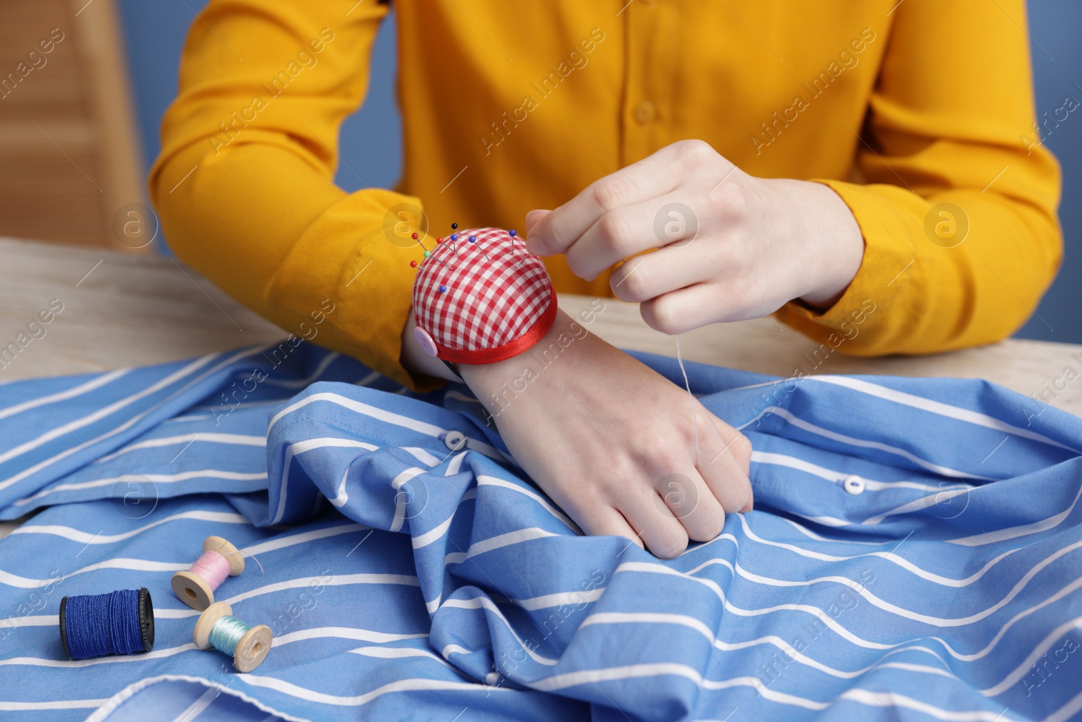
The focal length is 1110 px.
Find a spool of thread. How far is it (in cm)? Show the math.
Pixel: (107, 624)
Opposite edges: (61, 630), (153, 617)
Apparent size = √((153 - 61)² + (630 - 617)²) = 93 px
Actual size ≈ 3.4 cm
Distance = focal length · actual size / apparent size = 1110 · 3.4 / 93 = 40.6 cm
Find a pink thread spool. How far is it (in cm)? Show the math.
Pixel: (208, 573)
Opposite edges: (182, 601), (232, 546)
Apparent size = √((232 - 182)² + (601 - 546)²) = 74 px
Actual size ≈ 2.9 cm
Distance = focal length · actual size / apparent size = 1110 · 2.9 / 74 = 43.5 cm
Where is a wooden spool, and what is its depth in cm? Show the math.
Pixel: (246, 643)
Opposite edges: (199, 618), (266, 655)
Apparent size = √((266 - 199)² + (655 - 618)²) = 77 px
Actual size ≈ 2.7 cm
Distance = focal length · actual size / apparent size = 1110 · 2.7 / 77 = 38.9 cm
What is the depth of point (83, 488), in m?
0.492
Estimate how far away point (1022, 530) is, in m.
0.439
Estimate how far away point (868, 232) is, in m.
0.516
